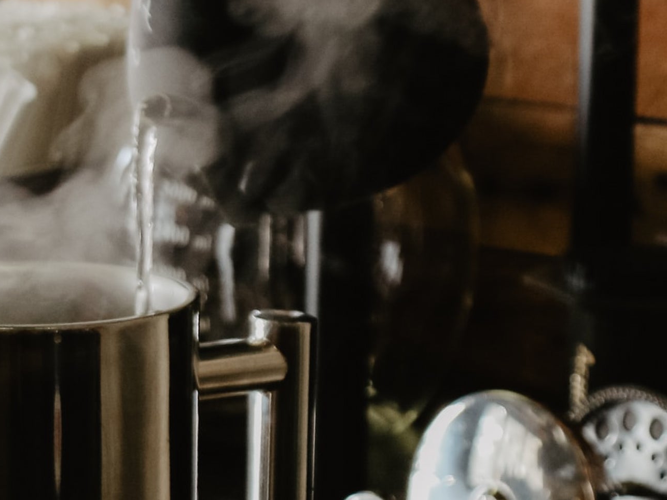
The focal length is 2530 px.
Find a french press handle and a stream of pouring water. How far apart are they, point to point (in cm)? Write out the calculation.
French press handle: at (274, 493), depth ≈ 73.9 cm
Stream of pouring water: at (143, 202), depth ≈ 79.4 cm
Gap in the image plane ≈ 9.8 cm
Depth gap = 79.4 − 73.9 = 5.5 cm
Total distance = √(gap in the image plane² + depth gap²) = √(9.8² + 5.5²) = 11.2 cm
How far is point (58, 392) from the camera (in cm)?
68.4
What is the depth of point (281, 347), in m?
0.73
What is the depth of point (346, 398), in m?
1.11
